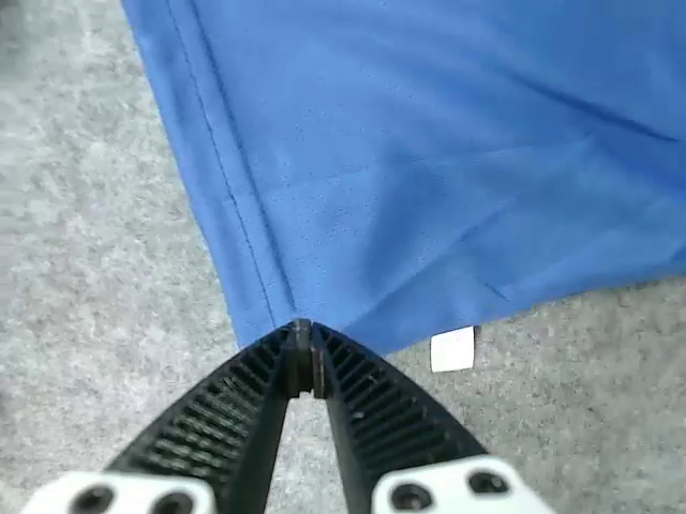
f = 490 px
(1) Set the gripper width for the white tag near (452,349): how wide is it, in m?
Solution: Best guess: 0.015 meters.
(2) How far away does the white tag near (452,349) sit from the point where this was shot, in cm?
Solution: About 16.4 centimeters.
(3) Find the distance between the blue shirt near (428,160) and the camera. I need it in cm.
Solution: Maybe 15.2 centimeters.
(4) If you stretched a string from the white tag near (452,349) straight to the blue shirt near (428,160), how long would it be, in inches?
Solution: Somewhere around 2.5 inches.
